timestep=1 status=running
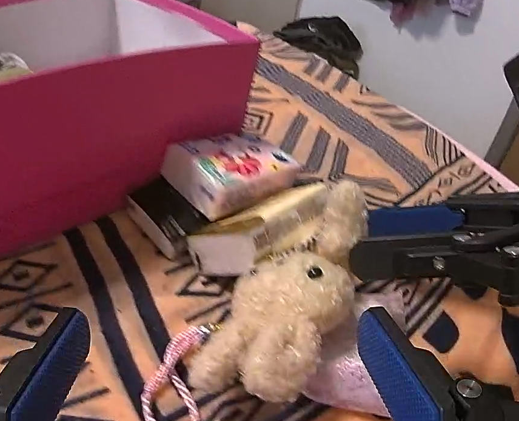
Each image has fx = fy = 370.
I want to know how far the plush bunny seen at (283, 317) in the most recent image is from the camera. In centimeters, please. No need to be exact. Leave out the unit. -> 14
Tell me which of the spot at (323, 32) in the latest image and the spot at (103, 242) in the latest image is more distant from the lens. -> spot at (323, 32) in the latest image
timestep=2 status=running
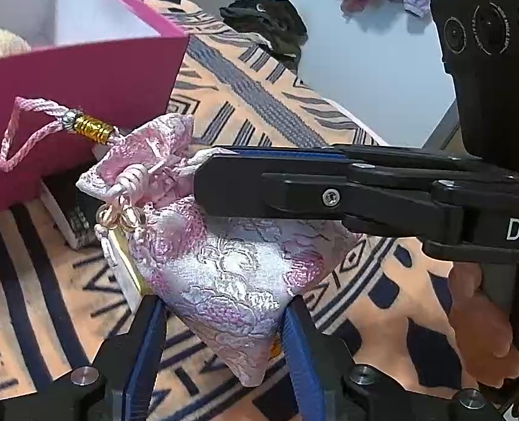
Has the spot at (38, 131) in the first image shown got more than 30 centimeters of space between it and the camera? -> No.
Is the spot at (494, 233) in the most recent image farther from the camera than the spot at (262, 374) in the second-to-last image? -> No.
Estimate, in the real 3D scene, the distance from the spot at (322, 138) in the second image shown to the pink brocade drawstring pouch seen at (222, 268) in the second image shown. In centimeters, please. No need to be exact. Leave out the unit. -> 34
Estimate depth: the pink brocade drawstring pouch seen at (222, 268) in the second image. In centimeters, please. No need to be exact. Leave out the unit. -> 11
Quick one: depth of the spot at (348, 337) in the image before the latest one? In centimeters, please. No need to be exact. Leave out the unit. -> 16
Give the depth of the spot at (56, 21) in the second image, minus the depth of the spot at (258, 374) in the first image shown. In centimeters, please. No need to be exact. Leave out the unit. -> 20
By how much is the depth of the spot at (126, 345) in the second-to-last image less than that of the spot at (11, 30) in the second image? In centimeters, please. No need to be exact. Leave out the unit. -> 13
